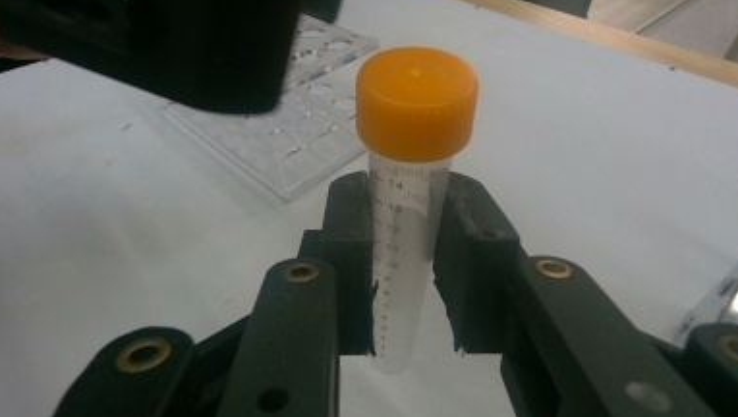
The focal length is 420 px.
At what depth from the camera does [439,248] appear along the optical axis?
8.8 cm

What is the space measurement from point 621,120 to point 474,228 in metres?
0.289

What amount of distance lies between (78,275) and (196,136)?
0.121 meters

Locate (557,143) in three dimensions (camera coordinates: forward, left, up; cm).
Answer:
(28.6, -12.9, 4.4)

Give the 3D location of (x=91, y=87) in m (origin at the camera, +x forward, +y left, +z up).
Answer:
(0.348, 0.229, 0.100)

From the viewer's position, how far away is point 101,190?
26.2cm

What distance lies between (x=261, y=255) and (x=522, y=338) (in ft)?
0.571

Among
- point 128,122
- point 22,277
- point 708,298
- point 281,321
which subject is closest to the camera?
point 281,321

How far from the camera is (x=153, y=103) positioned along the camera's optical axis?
0.330m

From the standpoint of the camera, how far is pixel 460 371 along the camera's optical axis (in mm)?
178

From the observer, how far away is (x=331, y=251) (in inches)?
2.82

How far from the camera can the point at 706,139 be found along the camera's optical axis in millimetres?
285

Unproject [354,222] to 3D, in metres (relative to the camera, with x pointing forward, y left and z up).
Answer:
(0.076, 0.003, -0.003)

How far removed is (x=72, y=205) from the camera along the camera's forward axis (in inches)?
9.96

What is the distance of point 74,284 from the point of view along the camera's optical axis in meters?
0.214

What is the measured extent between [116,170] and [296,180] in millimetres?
121

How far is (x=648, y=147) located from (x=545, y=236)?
12.0 centimetres

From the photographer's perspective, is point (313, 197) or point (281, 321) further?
point (313, 197)

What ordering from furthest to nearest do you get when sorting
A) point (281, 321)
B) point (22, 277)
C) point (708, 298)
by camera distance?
point (22, 277)
point (708, 298)
point (281, 321)

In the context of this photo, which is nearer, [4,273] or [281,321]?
[281,321]

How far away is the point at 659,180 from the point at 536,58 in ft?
0.534

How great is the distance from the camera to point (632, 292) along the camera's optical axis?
203 millimetres
